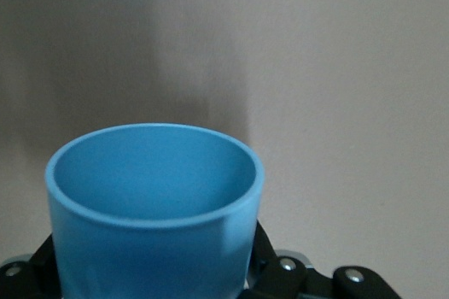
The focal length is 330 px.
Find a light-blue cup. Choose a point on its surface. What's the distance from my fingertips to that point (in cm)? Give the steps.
Where the fingertips would meet: at (160, 229), depth ~ 16.4 cm
Light-blue cup: at (154, 202), depth ~ 16.3 cm
Forward = object depth - fingertip depth = 16.3 - 16.4 = -0.1 cm
Right of the fingertips ~ -0.3 cm
Down from the fingertips ~ -1.4 cm
Distance = sqrt(forward**2 + right**2 + down**2) = sqrt((-0.1)**2 + (-0.3)**2 + (-1.4)**2) = 1.4 cm
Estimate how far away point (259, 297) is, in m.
0.088
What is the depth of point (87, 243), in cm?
9.9
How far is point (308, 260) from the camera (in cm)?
18.7
